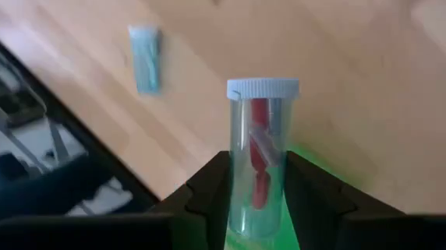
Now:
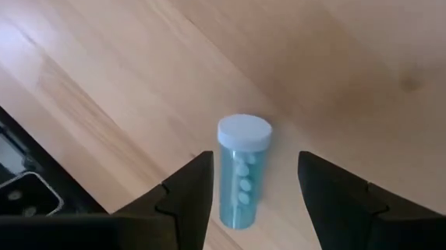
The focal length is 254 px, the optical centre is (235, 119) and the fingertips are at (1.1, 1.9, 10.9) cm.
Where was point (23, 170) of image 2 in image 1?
[19, 87]
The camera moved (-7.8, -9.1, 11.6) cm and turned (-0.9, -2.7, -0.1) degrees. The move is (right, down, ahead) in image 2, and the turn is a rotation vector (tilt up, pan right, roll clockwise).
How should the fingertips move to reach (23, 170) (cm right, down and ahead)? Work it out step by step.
Match in image 1: (19, 87)
Lens distortion: small
Corrected for the turn = (19, 87) rotated by (0.9, 2.7, 0.1) degrees = (38, 84)
Parallax in y = 84 - 170 = -86 px
Pixels from centre = 84 - 119 = -35 px
Depth = (focal length * move down - pixels from centre * move ahead) / parallax = (254 * (-9.1) - (-35) * 11.6) / (-86) = (-2311.4 - (-406)) / (-86) = -1905.4 / (-86) = 22.2 cm
Right of the camera ~ -18.7 cm
Down from the camera ~ 4.5 cm
Offset = (right, down, depth) - fingertips = (-18.7, 4.5, 22.2) - (1.1, 1.9, 10.9) = (-19.8, 2.6, 11.3) cm
Would the fingertips close on that exact spot? no
